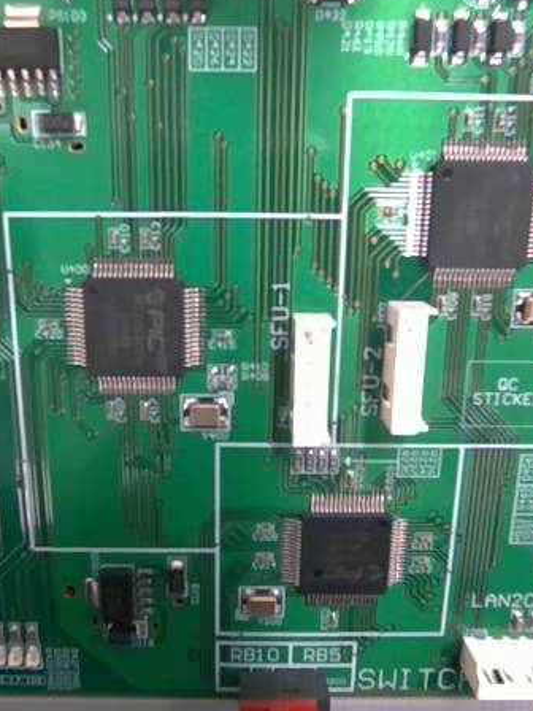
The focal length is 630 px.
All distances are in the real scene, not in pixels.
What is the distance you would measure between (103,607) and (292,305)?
0.040 metres

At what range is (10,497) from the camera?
0.214 feet

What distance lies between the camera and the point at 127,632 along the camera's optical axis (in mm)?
69

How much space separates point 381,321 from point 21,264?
0.036 metres

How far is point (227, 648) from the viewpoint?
0.071 m

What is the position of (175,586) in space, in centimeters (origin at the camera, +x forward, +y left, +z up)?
(6.7, 1.0, -2.5)

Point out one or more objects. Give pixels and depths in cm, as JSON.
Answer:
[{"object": "board", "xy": [108, 100], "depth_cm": 5.7}]

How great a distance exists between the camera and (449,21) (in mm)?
56

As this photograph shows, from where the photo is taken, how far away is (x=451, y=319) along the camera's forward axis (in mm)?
63

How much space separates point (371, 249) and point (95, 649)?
54 mm

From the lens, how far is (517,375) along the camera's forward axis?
2.53 inches

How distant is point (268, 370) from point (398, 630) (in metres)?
0.035

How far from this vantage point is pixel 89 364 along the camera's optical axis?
62 mm

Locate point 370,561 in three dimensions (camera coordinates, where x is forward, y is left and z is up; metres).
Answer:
(0.068, -0.011, -0.022)

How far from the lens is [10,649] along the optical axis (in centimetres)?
6.9
